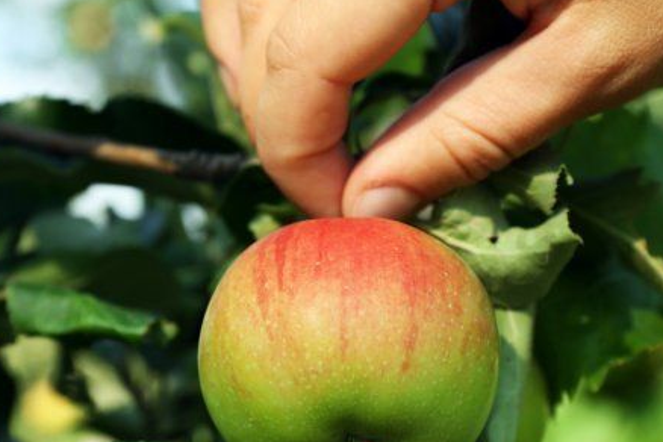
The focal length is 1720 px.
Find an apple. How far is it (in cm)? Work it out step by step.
Location: (350, 361)
Endpoints: (202, 339), (495, 382)
Span in the image = sqrt((495 - 202)**2 + (382 - 339)**2) = 296 px
True span ~ 6.8 cm
Distance from the camera = focal length * true span / span in the image = 1720 * 6.8 / 296 = 39.5 cm
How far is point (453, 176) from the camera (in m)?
0.422
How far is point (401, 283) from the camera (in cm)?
39.7
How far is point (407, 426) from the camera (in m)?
0.391
